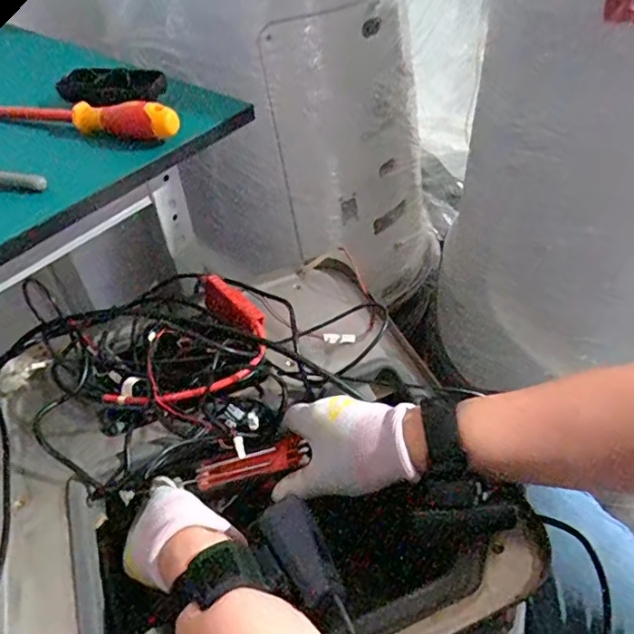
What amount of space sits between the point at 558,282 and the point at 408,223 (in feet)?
1.36

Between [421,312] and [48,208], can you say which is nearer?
[48,208]

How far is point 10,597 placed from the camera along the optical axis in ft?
1.21

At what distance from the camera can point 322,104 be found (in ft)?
2.67

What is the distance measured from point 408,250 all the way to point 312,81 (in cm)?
41.0

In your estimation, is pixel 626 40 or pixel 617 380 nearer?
pixel 617 380

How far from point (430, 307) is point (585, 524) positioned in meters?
0.70

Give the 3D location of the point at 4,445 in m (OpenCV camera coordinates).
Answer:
(-0.259, 0.106, 0.444)

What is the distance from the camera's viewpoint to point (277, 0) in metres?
0.74

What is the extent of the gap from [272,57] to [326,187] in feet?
0.72

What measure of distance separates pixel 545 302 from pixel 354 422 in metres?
0.45

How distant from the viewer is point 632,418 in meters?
0.34

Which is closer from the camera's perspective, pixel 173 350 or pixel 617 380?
pixel 617 380

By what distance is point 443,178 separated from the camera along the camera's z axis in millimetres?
1385

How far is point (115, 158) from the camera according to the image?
0.56 m

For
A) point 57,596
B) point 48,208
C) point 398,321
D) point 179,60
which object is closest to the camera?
point 57,596

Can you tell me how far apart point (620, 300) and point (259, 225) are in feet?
1.83

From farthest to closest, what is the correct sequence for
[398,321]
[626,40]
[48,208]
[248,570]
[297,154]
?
[398,321] → [297,154] → [48,208] → [626,40] → [248,570]

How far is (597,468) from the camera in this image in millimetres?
354

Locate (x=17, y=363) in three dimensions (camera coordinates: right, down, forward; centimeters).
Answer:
(-28.5, 4.4, 51.1)

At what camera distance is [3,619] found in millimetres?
359

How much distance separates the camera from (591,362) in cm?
74.0

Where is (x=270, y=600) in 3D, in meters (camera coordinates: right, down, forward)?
(-0.028, 0.168, 0.317)
